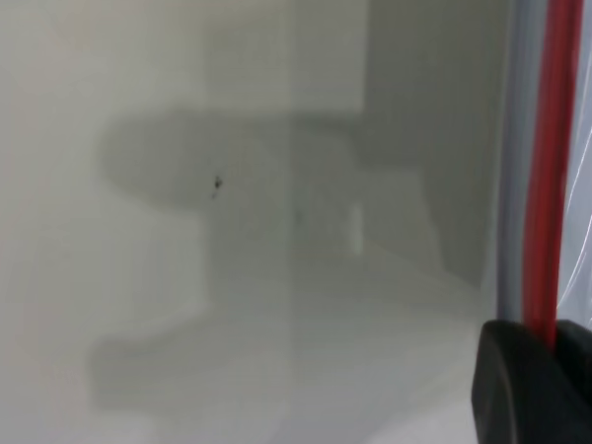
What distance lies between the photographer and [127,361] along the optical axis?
21.0 centimetres

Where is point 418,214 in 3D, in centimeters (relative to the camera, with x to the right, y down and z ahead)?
(4.4, -0.3, 21.7)

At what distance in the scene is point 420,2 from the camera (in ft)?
0.688

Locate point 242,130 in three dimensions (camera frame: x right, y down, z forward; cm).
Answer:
(-1.8, -3.1, 20.8)

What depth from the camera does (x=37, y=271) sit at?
0.204 meters

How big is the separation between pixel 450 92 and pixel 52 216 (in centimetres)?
14.3

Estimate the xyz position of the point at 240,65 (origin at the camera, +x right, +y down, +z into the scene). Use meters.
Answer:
(-0.019, -0.053, 0.205)

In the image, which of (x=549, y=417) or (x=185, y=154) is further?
(x=185, y=154)

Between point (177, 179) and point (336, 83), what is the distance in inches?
2.52

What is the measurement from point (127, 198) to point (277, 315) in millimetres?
66

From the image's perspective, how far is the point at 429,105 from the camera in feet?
0.702

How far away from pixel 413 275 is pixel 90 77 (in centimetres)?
13.0

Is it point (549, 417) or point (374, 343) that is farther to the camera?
point (374, 343)

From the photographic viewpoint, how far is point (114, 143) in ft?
0.666

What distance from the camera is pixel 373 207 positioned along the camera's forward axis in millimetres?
215

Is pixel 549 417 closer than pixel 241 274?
Yes

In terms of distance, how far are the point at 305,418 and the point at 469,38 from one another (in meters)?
0.147

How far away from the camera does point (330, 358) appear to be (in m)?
0.219

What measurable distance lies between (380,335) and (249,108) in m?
0.094

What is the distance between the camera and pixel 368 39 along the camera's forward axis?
0.209 metres

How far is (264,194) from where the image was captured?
21.1cm
